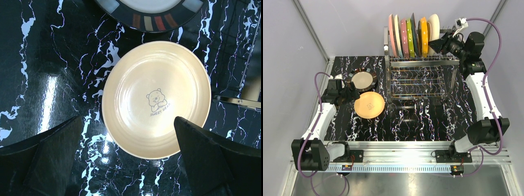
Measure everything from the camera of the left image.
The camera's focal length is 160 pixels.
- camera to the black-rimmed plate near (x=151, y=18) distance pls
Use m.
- around 0.246 m
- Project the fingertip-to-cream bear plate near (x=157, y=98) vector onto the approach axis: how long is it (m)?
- around 0.106 m
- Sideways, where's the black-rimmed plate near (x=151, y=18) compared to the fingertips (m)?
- 0.032 m right
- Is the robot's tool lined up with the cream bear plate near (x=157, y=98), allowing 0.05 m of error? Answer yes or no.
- no
